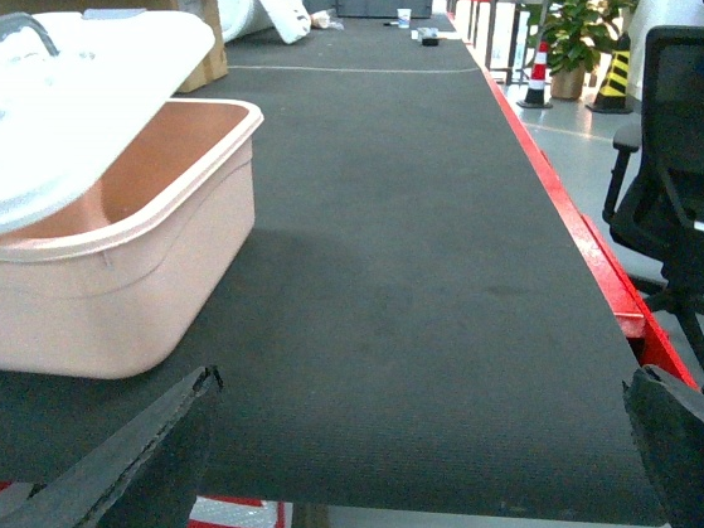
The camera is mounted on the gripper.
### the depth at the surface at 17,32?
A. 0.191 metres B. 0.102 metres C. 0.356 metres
C

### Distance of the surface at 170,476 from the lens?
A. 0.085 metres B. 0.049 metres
A

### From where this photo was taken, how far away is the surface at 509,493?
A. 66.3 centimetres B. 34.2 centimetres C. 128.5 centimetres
B

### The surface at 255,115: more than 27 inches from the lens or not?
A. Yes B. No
B

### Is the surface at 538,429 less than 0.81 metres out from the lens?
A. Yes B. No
A

